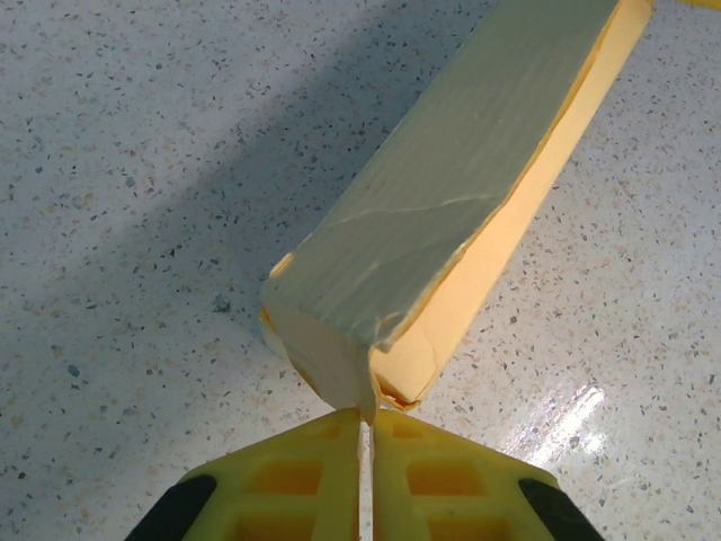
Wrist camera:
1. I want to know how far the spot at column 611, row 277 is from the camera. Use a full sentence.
In this image, the depth of the spot at column 611, row 277 is roughly 22.7 centimeters.
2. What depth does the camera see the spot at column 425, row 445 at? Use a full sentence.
The spot at column 425, row 445 has a depth from the camera of 7.2 centimeters.
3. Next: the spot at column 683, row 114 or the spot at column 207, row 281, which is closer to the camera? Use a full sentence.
From the camera's viewpoint, the closer of the spot at column 683, row 114 and the spot at column 207, row 281 is the spot at column 207, row 281.
